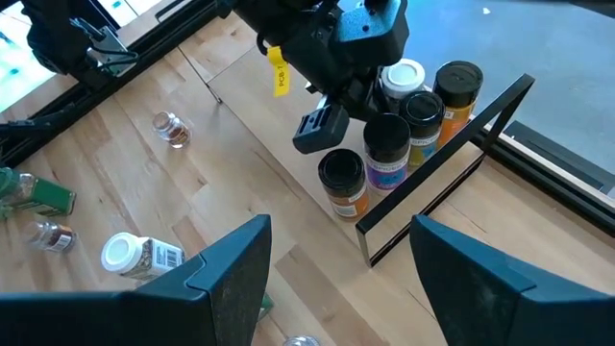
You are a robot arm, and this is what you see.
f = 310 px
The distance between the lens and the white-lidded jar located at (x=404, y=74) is 32.9 centimetres.
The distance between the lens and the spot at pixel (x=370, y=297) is 38.3 centimetres.
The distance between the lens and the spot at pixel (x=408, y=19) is 166.6 centimetres.
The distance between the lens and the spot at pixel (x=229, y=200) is 48.3 centimetres.
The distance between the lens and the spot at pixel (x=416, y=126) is 30.7 centimetres.
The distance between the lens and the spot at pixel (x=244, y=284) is 7.6 centimetres.
